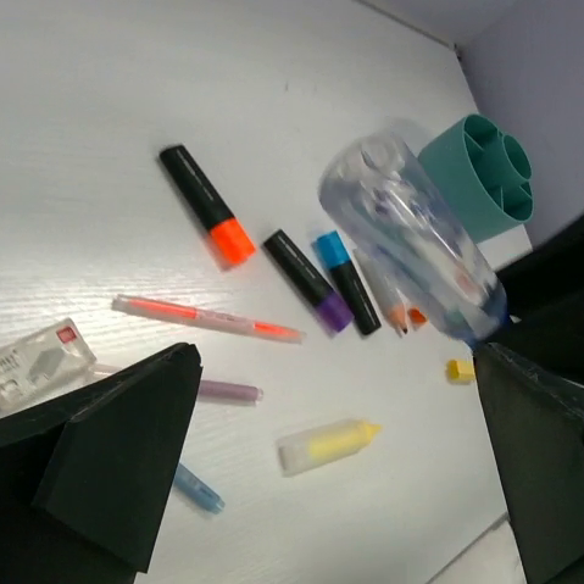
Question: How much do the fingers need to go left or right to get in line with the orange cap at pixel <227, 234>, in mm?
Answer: Left: 93mm

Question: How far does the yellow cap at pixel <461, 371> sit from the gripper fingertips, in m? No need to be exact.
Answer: 0.40m

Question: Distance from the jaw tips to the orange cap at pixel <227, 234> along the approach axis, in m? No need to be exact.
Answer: 0.19m

